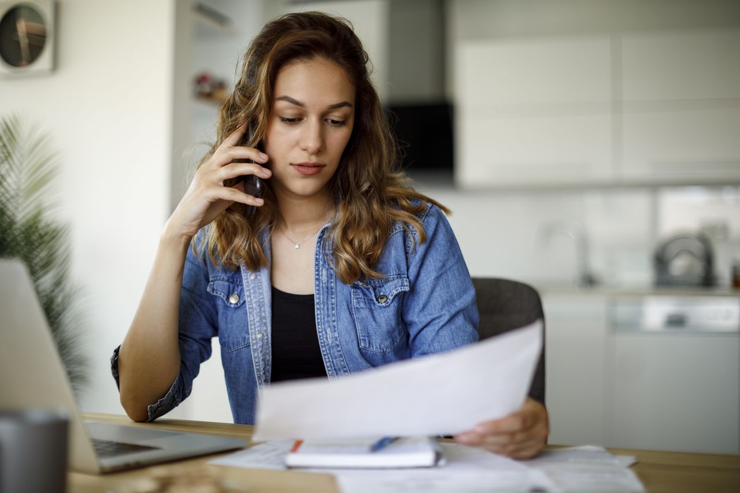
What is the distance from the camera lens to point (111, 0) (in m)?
2.93

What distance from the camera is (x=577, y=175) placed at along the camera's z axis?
3.68m

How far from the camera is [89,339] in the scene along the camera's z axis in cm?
293

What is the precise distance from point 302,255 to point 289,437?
30.0 inches

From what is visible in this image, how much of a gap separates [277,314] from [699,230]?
3.27m

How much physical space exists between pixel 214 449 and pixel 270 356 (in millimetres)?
476

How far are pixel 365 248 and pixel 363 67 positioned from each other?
0.42m

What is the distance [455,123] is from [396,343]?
2.76 meters

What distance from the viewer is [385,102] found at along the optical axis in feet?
13.4

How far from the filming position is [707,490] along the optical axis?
2.39ft

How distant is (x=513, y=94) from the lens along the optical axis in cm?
373

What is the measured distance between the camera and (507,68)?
3742 millimetres

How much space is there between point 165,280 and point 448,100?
3277mm

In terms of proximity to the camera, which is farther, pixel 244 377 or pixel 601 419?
pixel 601 419

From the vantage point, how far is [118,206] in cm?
291

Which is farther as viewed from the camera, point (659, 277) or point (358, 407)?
point (659, 277)

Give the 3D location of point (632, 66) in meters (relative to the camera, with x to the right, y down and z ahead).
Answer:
(1.44, -0.99, 3.61)

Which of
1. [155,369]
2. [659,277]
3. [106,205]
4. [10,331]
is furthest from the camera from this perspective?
[659,277]

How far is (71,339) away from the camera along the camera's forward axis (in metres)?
2.91

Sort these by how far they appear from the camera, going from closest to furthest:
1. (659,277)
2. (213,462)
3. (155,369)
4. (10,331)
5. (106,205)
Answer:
(10,331) → (213,462) → (155,369) → (106,205) → (659,277)

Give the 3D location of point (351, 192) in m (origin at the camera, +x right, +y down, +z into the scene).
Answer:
(-0.04, -0.12, 1.47)

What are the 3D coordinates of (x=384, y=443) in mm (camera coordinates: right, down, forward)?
(18, 242, 803)
